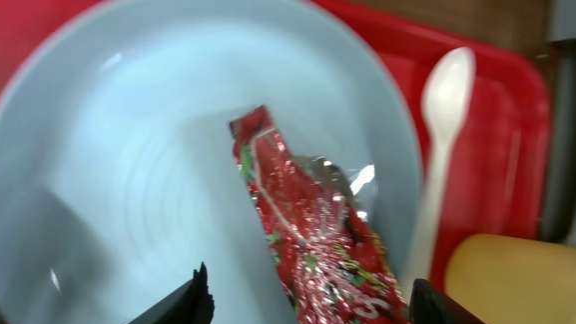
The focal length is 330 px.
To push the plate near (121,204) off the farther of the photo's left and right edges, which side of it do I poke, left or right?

Left.

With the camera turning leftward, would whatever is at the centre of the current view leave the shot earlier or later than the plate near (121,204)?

Earlier.

